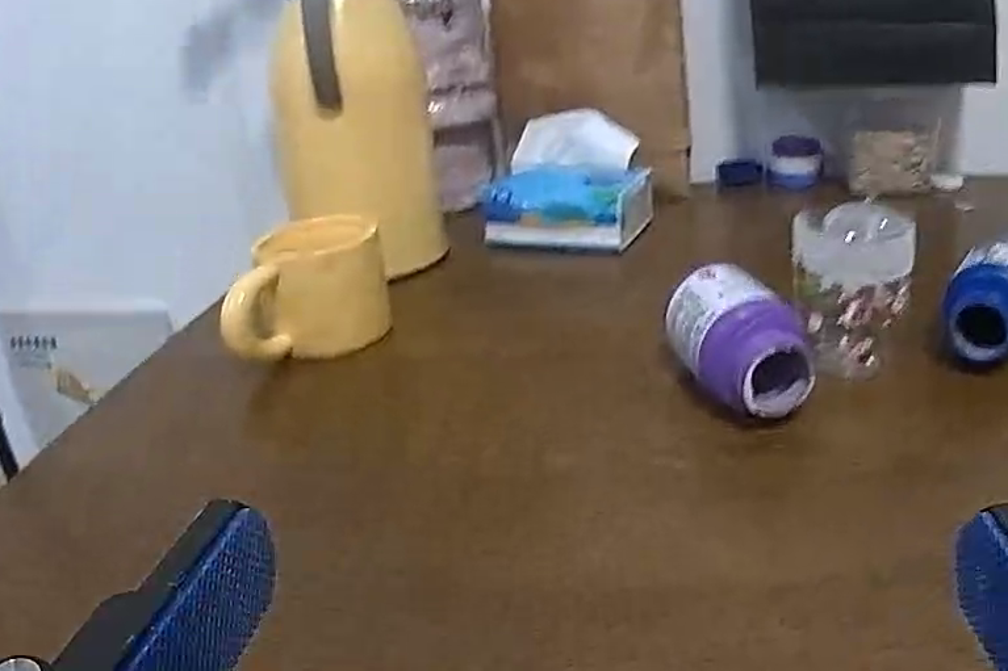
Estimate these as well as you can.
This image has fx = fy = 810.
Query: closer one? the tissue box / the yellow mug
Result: yellow mug
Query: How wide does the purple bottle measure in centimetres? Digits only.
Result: 6.1
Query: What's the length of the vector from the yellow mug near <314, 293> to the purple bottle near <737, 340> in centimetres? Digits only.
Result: 28.7
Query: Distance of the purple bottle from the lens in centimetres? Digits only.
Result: 40.7
